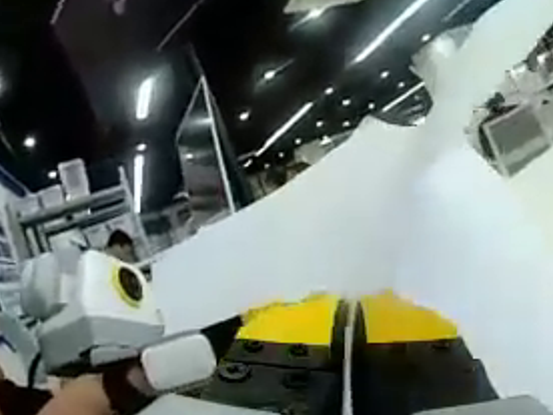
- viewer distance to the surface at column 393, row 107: 5.56 m
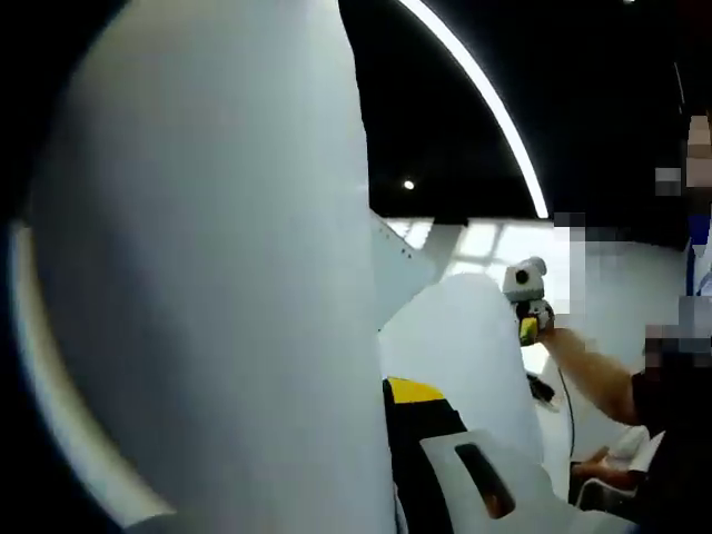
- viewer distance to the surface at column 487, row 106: 1.39 m
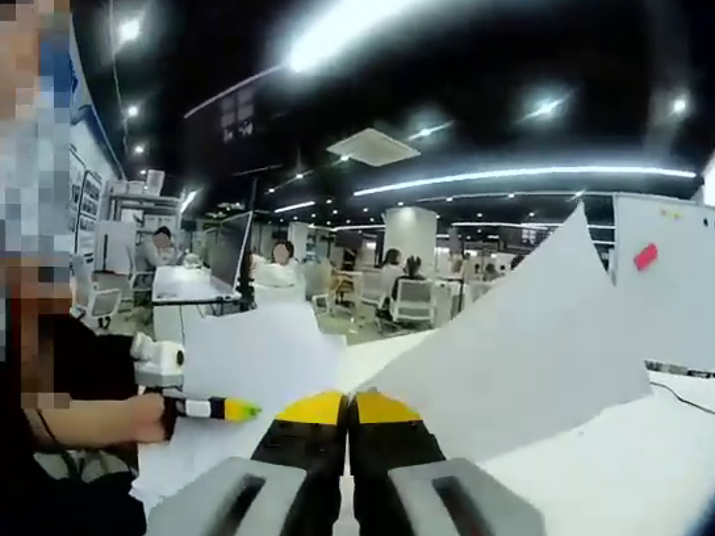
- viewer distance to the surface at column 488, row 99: 2.25 m
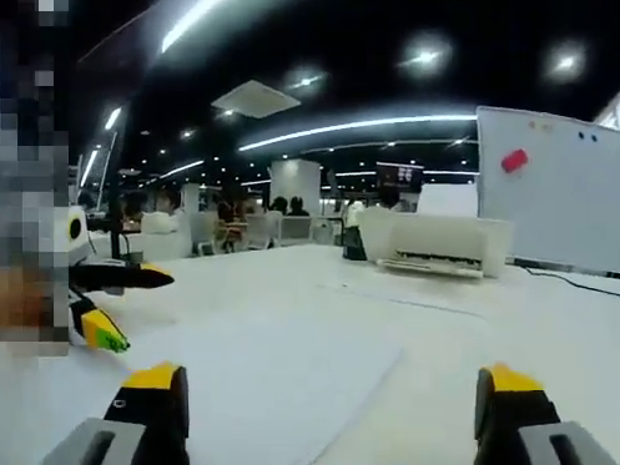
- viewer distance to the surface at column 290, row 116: 4.14 m
